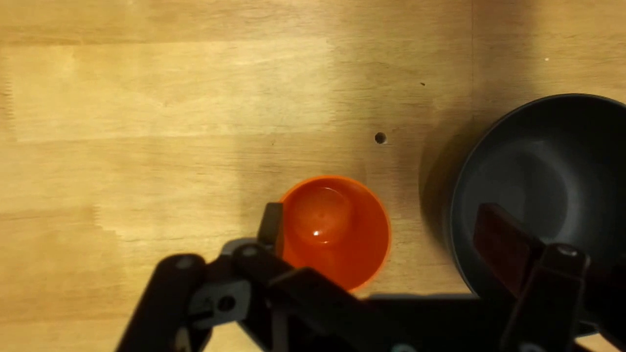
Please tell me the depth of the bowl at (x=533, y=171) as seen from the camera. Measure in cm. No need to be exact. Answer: 30 cm
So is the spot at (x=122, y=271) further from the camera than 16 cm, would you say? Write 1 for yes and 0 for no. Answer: 1
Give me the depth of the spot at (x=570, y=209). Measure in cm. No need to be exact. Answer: 31 cm
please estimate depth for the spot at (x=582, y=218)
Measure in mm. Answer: 302 mm
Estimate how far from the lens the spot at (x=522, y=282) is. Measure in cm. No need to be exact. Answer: 13 cm
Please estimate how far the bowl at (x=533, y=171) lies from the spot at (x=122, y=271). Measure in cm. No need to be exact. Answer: 36 cm
